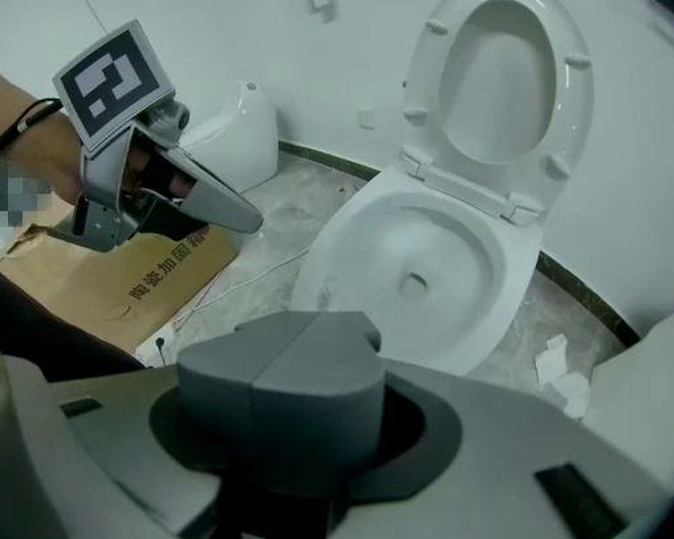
If you measured straight from the point at (365, 117) to the point at (438, 97) with a ruler, what would you get?
630 millimetres.

If you measured straight from the point at (301, 189) to the point at (271, 173) with a ruler, what would you get?
282 millimetres.

If you measured straight from the point at (244, 138) to the point at (190, 213) with a ruler, what would you get?
1080 millimetres.

How far is the point at (438, 97) beyond the point at (190, 213) as seen from the camera?
168 millimetres.

Estimate how far from the lens the point at (365, 117) is.
786 millimetres.

